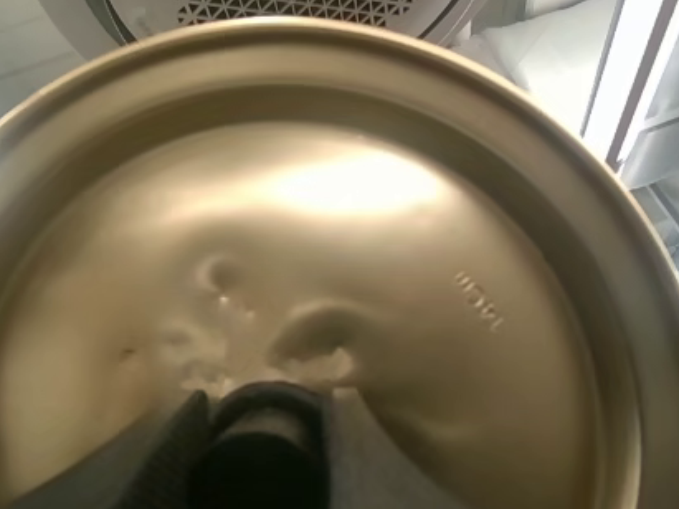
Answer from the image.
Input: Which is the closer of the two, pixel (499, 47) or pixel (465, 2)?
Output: Pixel (465, 2).
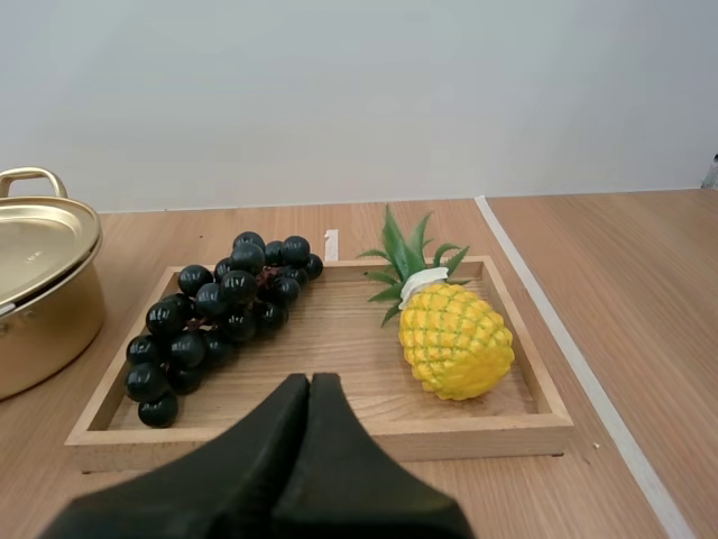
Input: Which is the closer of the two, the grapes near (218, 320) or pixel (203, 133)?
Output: The grapes near (218, 320).
